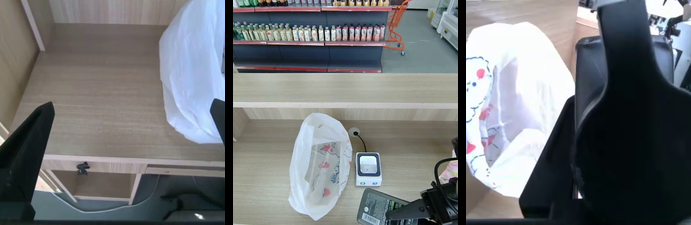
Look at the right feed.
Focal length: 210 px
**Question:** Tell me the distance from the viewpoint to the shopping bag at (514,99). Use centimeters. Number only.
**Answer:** 48.0

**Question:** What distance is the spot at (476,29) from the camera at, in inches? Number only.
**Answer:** 12.7

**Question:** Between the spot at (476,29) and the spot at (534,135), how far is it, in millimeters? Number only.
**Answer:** 262

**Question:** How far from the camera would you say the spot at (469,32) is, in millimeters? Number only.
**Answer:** 339

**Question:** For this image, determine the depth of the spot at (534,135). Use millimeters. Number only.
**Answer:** 504

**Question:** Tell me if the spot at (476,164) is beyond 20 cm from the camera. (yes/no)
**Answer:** Yes

